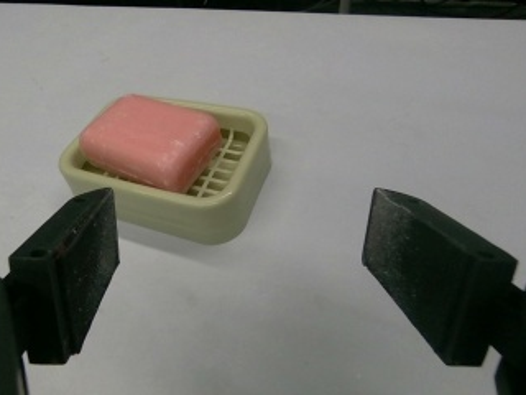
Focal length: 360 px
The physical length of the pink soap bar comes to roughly 79 mm.
